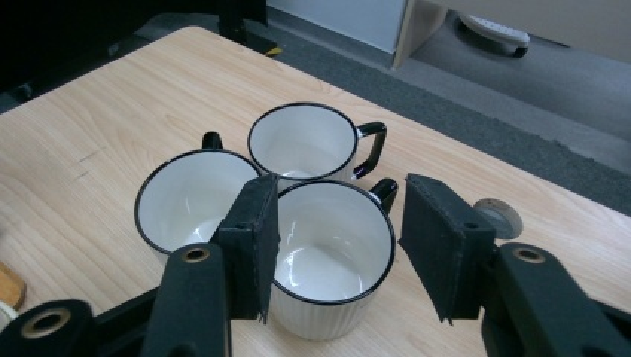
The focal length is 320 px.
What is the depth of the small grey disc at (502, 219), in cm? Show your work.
Real size ≈ 4.8 cm
Opposite edges: (486, 197), (516, 237)
Size in the image = √((516 − 486)² + (237 − 197)²) = 50 px
Distance = focal length × real size ÷ size in the image = 320 × 4.8 ÷ 50 = 30.7 cm
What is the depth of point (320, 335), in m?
0.23
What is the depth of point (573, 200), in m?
0.34
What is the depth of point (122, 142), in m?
0.38
